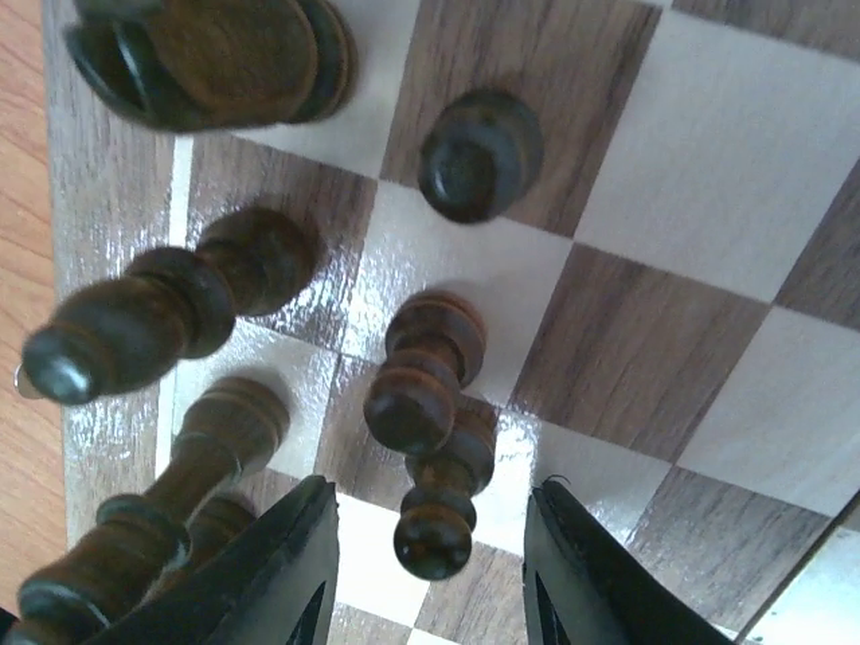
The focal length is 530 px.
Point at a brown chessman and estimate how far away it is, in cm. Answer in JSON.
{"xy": [124, 329], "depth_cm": 5.1}
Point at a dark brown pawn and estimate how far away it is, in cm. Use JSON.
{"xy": [437, 336], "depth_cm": 7.5}
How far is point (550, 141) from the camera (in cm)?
7.2
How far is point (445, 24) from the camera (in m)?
0.07
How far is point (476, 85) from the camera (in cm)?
7.0
